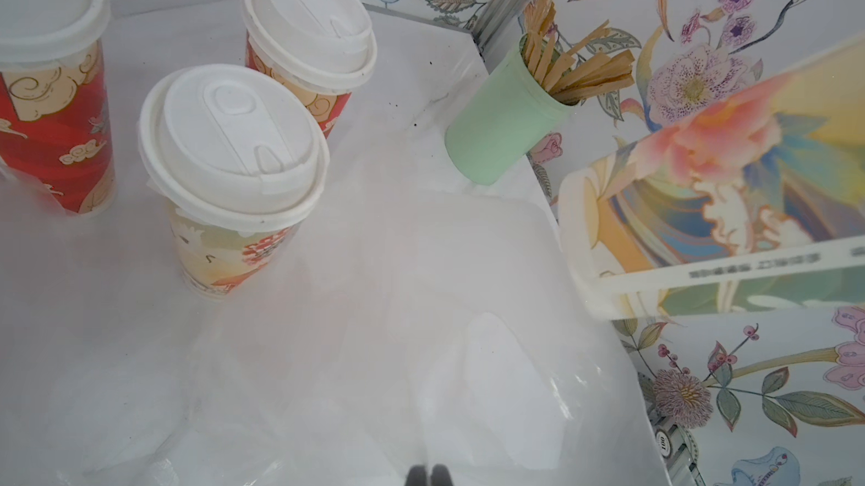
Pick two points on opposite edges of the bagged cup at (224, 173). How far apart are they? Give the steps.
True size ~ 8.0 cm
Opposite edges: (165, 197), (322, 136)
Apparent size = sqrt((322 - 165)**2 + (197 - 136)**2) = 168 px
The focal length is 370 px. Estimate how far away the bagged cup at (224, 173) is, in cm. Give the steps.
Distance = focal length * true size / apparent size = 370 * 8.0 / 168 = 17.6 cm
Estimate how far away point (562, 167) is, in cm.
66.7
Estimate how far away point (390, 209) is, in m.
0.445
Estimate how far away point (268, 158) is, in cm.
18.6
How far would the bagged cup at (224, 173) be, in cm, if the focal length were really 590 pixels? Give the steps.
Distance = focal length * true size / apparent size = 590 * 8.0 / 168 = 28.1 cm
